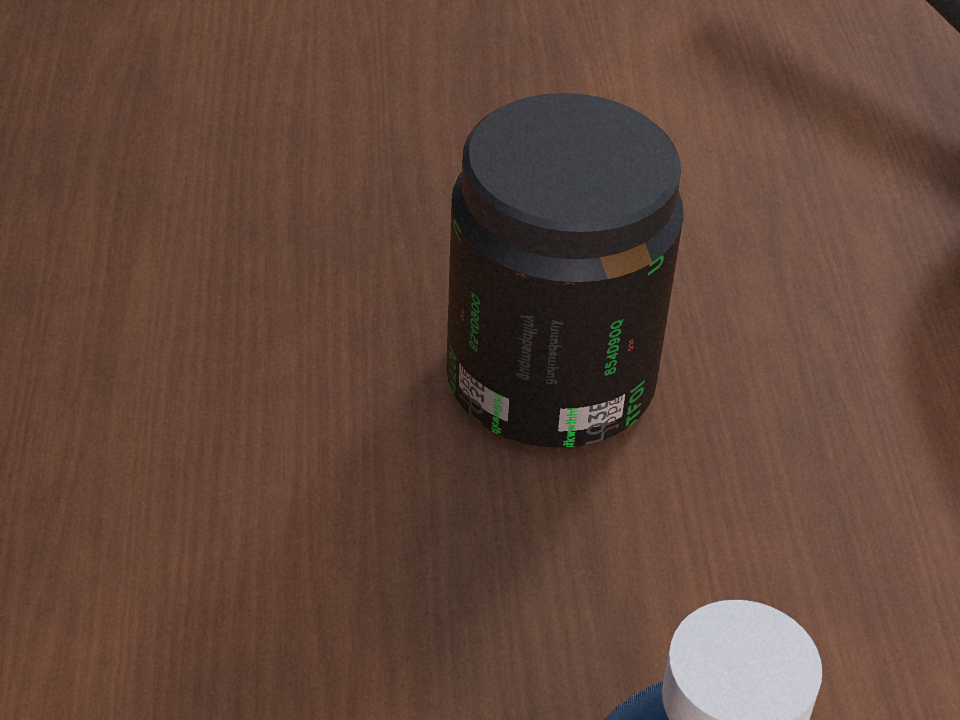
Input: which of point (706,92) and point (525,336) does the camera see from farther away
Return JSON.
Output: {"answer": "point (706,92)"}
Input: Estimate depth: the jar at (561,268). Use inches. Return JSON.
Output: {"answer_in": 20}
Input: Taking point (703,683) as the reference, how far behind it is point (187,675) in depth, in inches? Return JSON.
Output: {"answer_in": 7}
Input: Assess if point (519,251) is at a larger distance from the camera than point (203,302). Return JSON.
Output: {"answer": false}
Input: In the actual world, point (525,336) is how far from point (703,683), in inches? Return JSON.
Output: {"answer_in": 9}
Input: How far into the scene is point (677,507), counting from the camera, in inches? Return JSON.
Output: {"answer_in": 22}
